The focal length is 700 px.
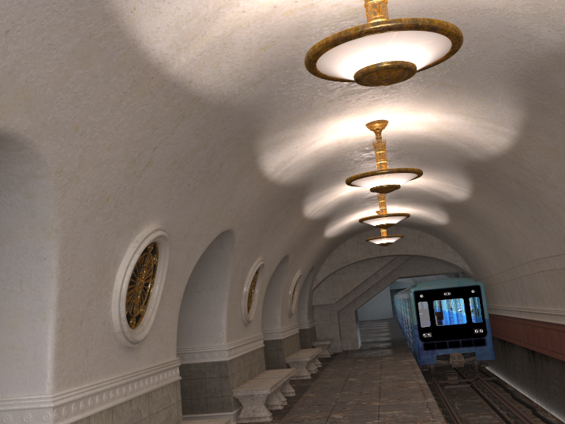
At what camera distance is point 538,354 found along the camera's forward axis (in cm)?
1589

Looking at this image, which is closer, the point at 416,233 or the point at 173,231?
the point at 173,231

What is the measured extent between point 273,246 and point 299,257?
4.16m

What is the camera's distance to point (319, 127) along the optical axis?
883 centimetres

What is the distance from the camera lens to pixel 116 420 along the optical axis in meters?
6.41

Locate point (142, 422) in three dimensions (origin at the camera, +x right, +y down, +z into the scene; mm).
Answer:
(-1412, 2110, 7070)

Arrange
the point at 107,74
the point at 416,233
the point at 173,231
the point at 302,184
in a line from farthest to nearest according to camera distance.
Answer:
the point at 416,233
the point at 302,184
the point at 173,231
the point at 107,74

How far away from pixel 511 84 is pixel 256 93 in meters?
2.61

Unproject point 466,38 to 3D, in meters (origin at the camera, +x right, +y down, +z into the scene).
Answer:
(1.63, -1.54, 6.25)

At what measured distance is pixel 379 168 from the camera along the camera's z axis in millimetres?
9240

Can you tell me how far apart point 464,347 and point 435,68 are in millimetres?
15065

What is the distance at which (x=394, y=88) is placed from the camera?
7.85 m

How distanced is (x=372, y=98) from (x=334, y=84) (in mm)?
946

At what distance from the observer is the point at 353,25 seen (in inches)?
233

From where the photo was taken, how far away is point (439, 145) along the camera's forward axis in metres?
10.6

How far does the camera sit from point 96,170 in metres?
5.20

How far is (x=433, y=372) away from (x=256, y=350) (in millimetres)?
10119

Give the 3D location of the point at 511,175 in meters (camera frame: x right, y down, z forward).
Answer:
(3.41, -0.55, 10.62)

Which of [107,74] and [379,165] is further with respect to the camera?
[379,165]

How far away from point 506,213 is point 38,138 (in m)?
10.5

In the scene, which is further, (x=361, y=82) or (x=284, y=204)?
(x=284, y=204)

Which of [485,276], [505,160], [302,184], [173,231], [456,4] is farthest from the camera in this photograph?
[485,276]

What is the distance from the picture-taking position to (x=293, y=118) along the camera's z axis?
26.1ft
